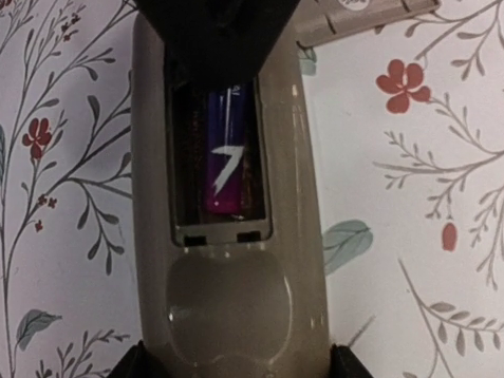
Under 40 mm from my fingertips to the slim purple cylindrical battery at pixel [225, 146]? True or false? false
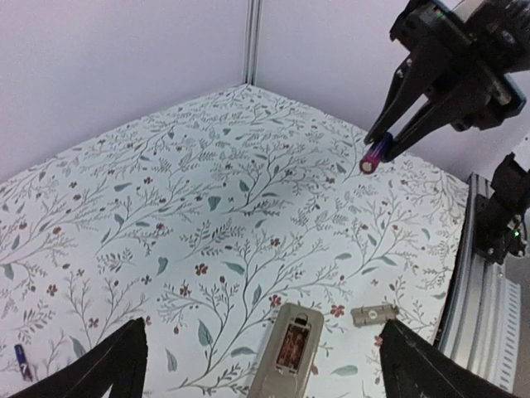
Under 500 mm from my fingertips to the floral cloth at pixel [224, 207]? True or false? true
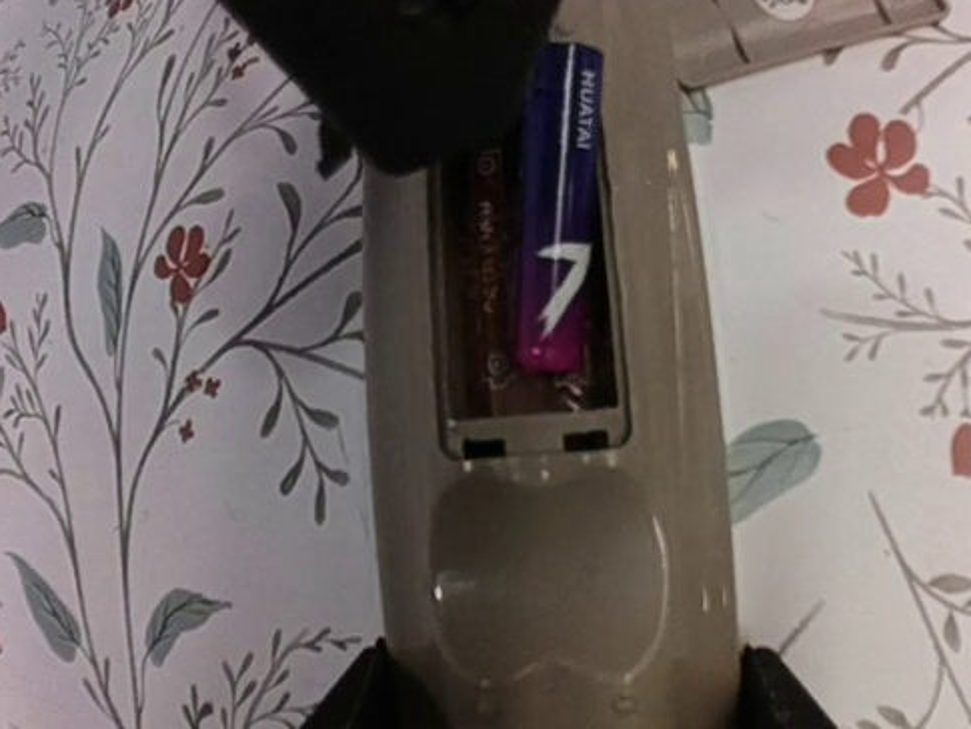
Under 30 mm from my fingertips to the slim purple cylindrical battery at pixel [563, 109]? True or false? false
